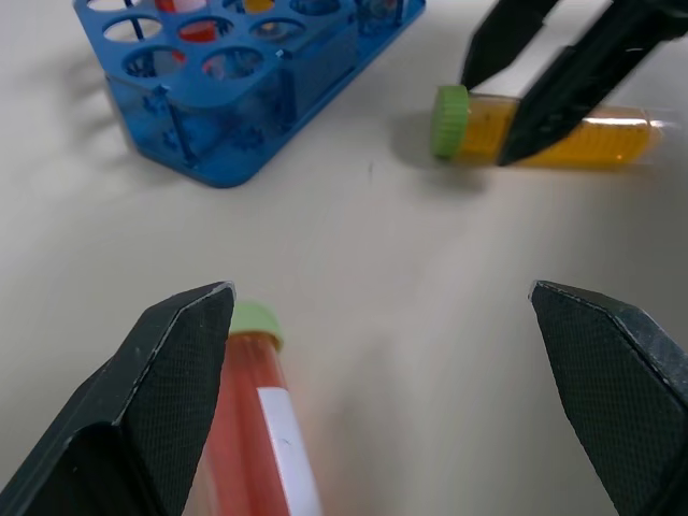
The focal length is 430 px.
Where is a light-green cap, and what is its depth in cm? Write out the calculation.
Position in the image: (449, 113)
Edges: (447, 157), (453, 85)
Size in pixels = sqrt((453 - 447)^2 + (157 - 85)^2) = 72 px
True size: about 3.4 cm
Depth = focal length * true size / size in pixels = 430 * 3.4 / 72 = 20.3 cm
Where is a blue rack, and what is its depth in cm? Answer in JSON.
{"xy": [211, 106], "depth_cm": 17.6}
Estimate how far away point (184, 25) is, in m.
0.22
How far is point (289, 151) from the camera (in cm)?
22.6
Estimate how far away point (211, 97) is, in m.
0.18
